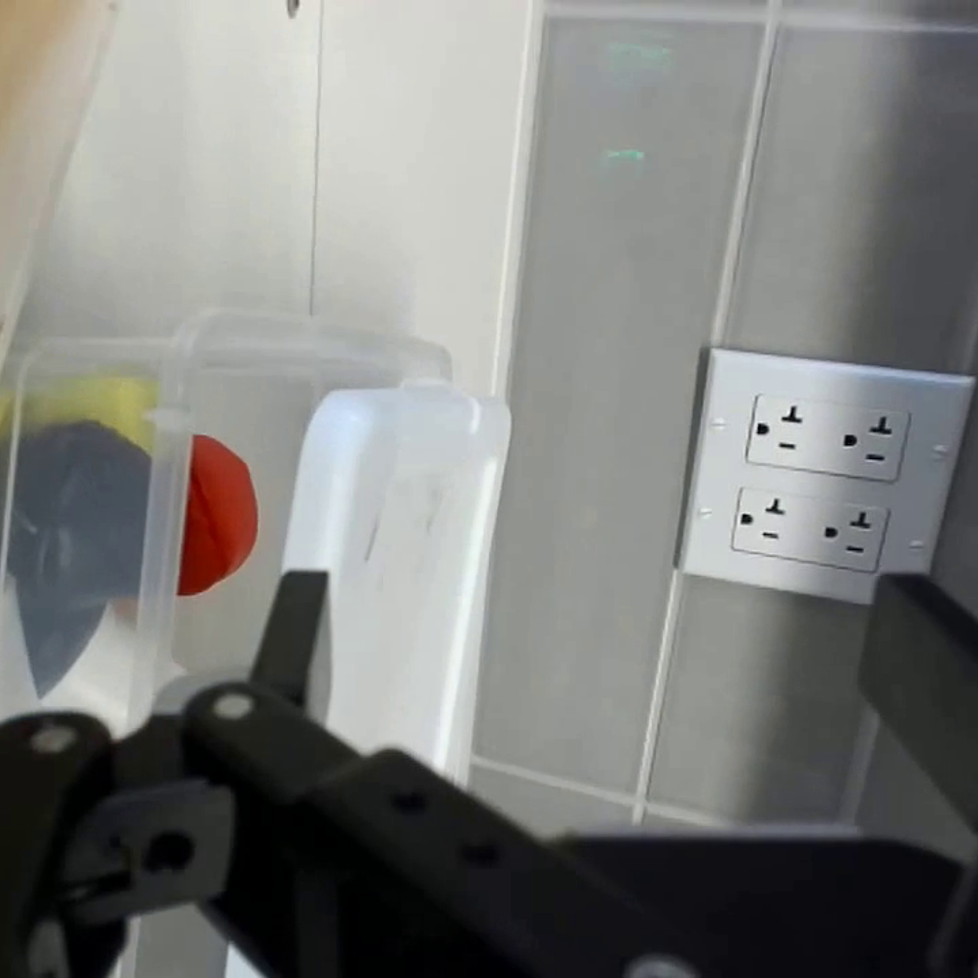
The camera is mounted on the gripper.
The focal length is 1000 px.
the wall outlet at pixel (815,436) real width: 3.1 cm
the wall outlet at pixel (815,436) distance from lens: 45.7 cm
